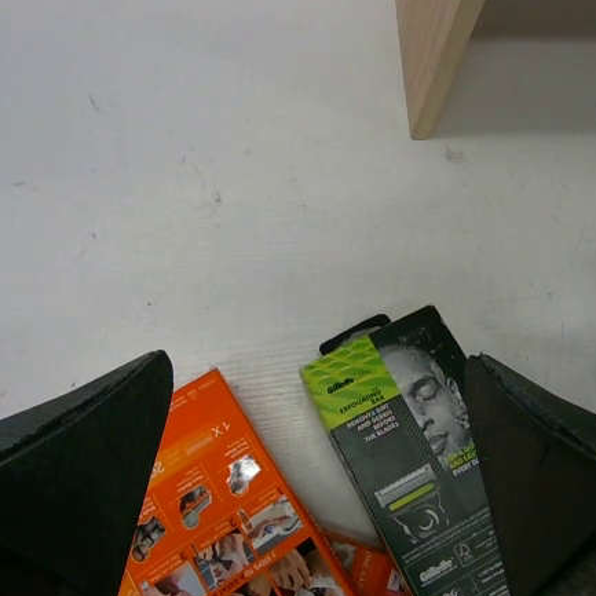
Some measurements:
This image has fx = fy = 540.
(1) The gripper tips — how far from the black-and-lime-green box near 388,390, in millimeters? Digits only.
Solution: 186
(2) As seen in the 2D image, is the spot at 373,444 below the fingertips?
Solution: yes
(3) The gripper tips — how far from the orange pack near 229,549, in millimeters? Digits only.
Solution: 208
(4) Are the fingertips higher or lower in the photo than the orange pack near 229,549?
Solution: higher
